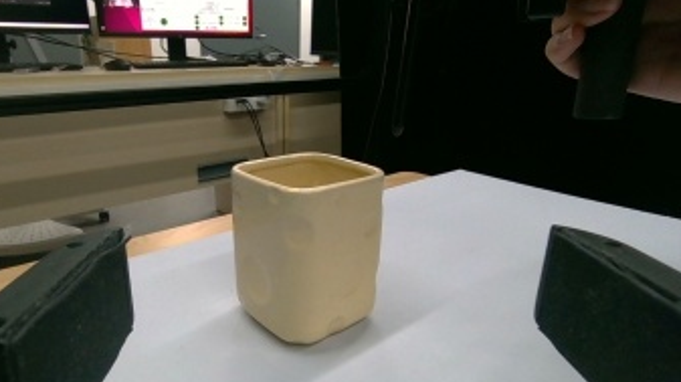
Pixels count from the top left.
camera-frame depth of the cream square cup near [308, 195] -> approx. 24.4 centimetres
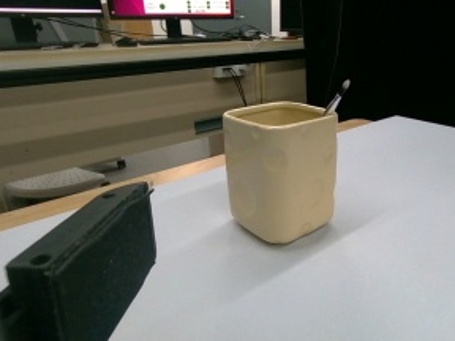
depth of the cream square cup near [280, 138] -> approx. 25.8 centimetres
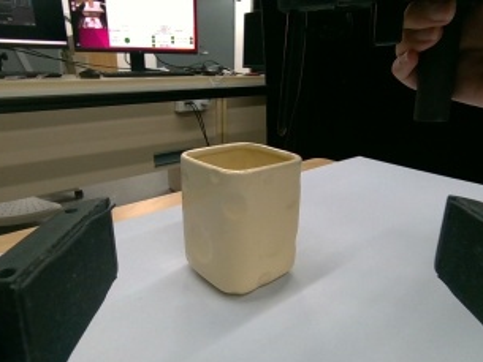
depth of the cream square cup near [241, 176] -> approx. 24.1 centimetres
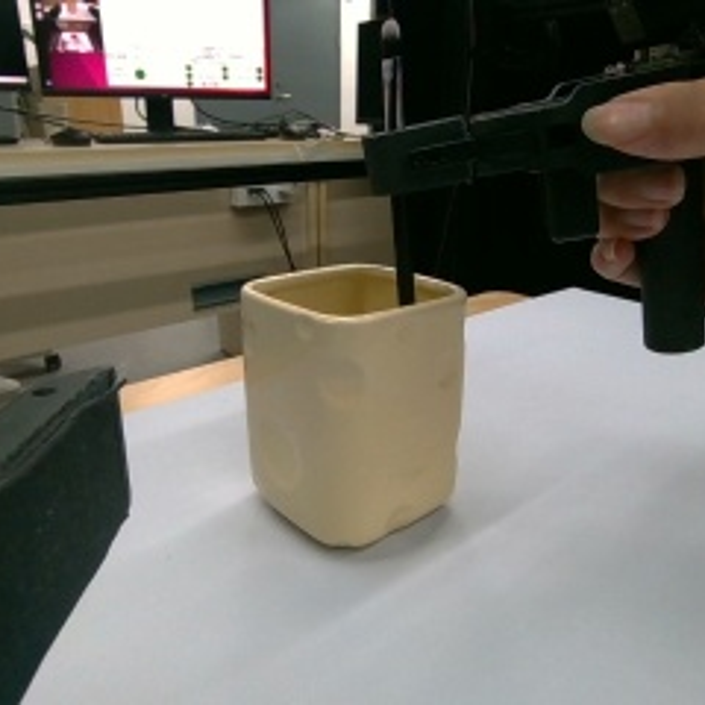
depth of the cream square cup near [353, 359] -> approx. 24.4 centimetres
